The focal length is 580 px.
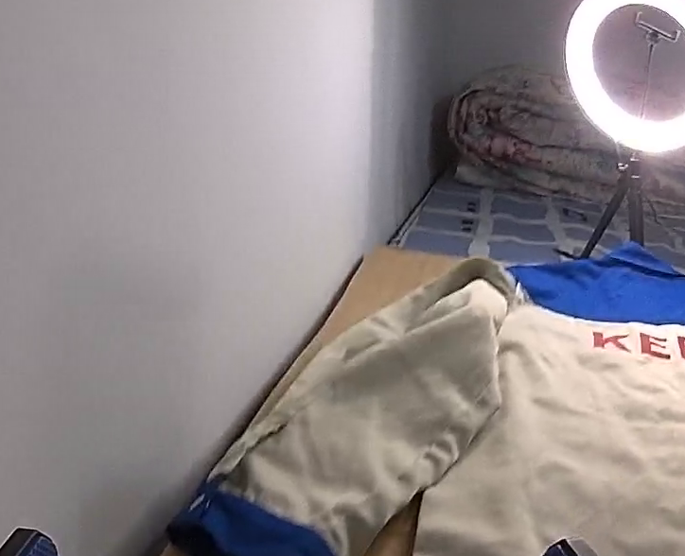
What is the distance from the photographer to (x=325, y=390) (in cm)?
50.8

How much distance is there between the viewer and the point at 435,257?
0.89 metres

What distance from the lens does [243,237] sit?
49.1 centimetres

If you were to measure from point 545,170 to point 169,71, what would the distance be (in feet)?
4.08

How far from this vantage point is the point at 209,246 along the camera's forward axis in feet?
1.43

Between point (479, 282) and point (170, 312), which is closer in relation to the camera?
point (170, 312)

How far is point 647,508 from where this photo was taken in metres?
0.39

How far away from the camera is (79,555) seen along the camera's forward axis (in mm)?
298

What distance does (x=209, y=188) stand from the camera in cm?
42.6

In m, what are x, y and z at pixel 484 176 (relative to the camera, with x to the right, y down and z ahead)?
(0.373, -0.273, 1.477)

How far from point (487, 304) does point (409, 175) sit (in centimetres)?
61.1

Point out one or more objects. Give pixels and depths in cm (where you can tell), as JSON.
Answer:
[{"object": "lit ring light", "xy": [646, 66]}, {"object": "blue checked sheet", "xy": [490, 219], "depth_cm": 119.0}, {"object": "rolled quilt", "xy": [518, 130], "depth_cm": 140.4}]

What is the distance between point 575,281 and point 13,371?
76.3 centimetres

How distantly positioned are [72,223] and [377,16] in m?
0.71

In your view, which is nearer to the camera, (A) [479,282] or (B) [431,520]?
(B) [431,520]

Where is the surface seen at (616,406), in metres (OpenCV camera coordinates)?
(0.275, 0.117, 0.521)

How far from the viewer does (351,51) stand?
2.394ft

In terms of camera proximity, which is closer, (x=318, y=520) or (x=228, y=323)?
(x=318, y=520)
